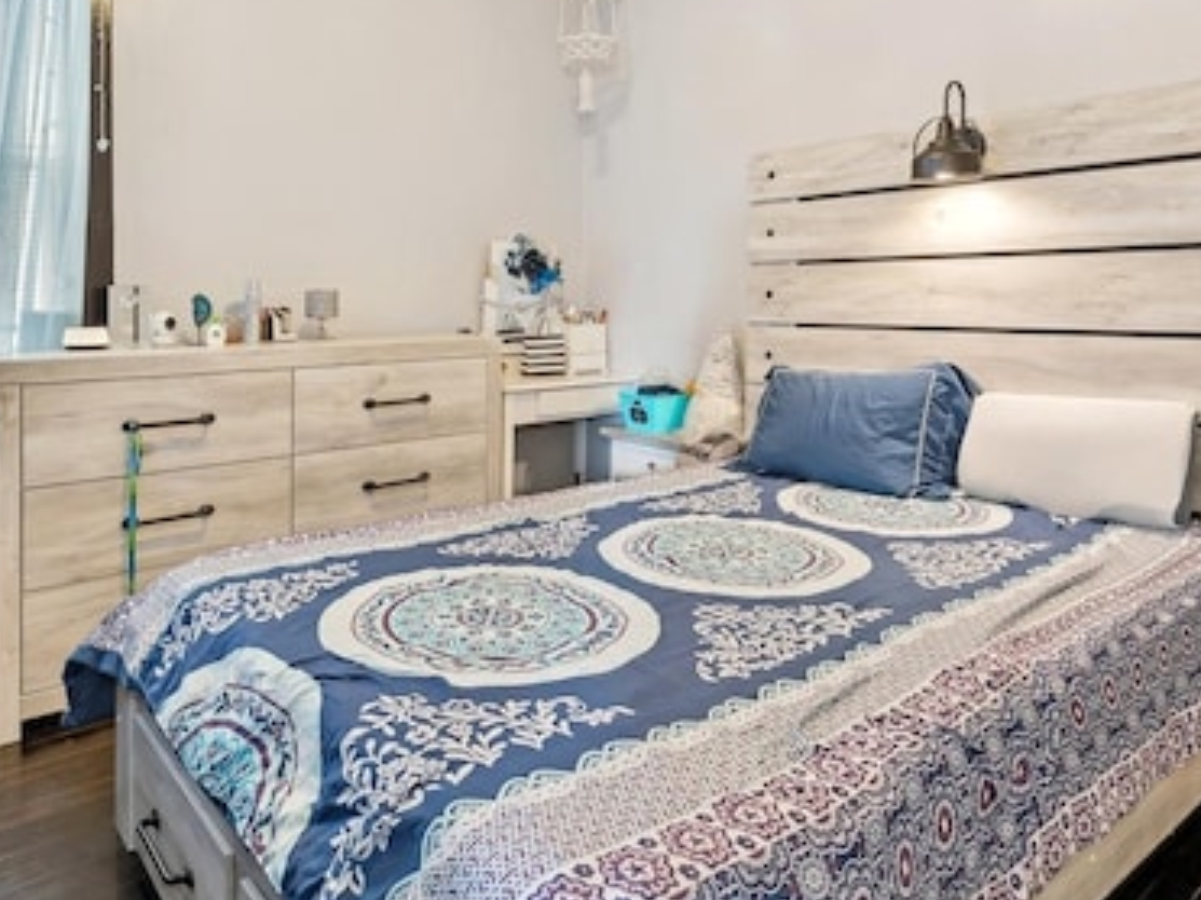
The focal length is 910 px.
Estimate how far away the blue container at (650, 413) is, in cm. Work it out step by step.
Edges: (618, 404), (689, 404)
Real size ≈ 26.7 cm
Size in the image = 689 - 618 = 71 px
Distance from the camera = focal length · real size / size in the image = 910 · 26.7 / 71 = 342.2 cm
